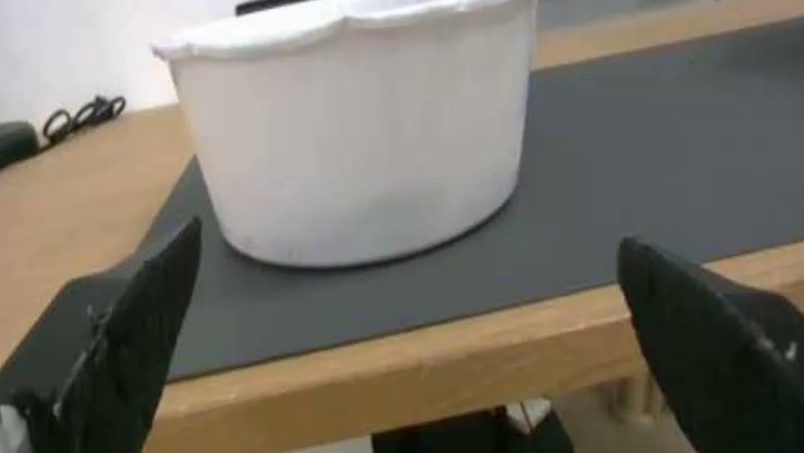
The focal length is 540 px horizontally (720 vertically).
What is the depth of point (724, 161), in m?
0.35
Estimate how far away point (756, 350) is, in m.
0.08
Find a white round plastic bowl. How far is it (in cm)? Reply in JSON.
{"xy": [356, 119], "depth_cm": 26.5}
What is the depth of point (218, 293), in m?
0.31
